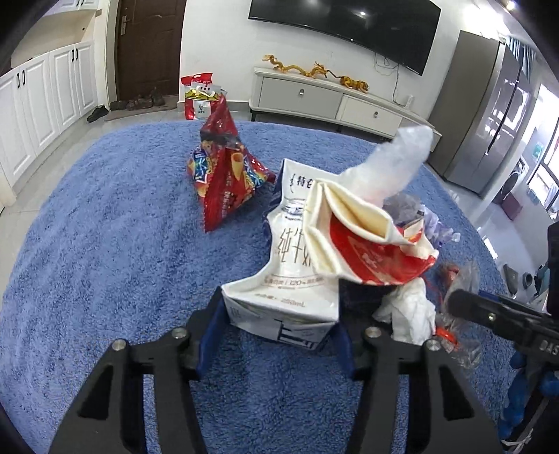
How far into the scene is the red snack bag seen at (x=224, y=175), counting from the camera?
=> The red snack bag seen at (x=224, y=175) sits about 13.1 centimetres away.
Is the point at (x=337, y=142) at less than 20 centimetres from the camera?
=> Nope.
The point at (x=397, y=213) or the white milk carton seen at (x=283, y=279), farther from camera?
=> the point at (x=397, y=213)
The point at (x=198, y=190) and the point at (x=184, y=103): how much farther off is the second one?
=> About 113.1 centimetres further away.
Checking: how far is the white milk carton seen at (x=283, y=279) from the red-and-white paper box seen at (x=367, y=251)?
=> Estimated: 4.5 centimetres.
